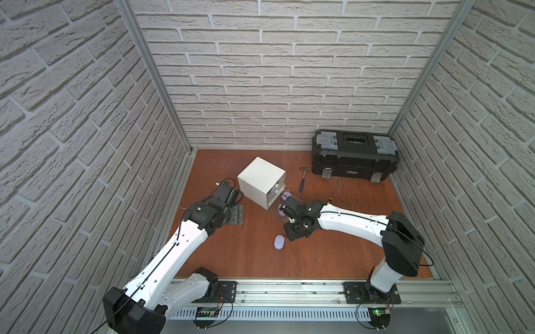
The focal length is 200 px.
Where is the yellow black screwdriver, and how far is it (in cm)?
(337, 183), 106.8 cm
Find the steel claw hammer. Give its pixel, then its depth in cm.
(305, 169), 112.0 cm
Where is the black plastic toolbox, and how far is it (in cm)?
(337, 152), 98.0 cm
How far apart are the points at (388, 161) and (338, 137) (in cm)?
26.0
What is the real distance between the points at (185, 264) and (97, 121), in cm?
51.2
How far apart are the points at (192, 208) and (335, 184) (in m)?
0.76
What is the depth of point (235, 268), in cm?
81.3
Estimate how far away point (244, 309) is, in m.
0.72
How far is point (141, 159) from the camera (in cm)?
82.5
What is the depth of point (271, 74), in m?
0.91
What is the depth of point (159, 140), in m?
0.96
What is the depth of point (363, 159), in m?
0.99
